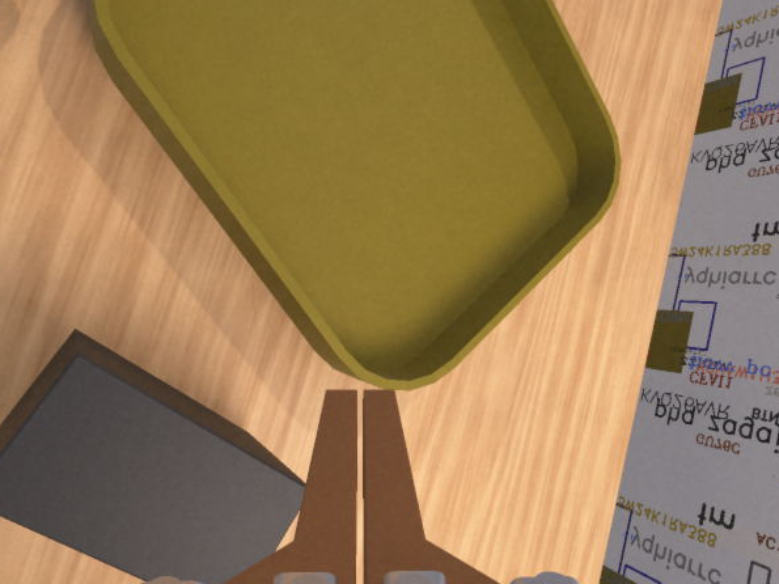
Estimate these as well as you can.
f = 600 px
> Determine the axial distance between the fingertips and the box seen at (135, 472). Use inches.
2.3in
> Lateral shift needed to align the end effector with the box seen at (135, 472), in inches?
left by 2.7in
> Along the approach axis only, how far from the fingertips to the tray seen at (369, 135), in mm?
222mm
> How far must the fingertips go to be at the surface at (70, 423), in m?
0.109m
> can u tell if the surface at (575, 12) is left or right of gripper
right
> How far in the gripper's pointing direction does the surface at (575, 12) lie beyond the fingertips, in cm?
31.7cm
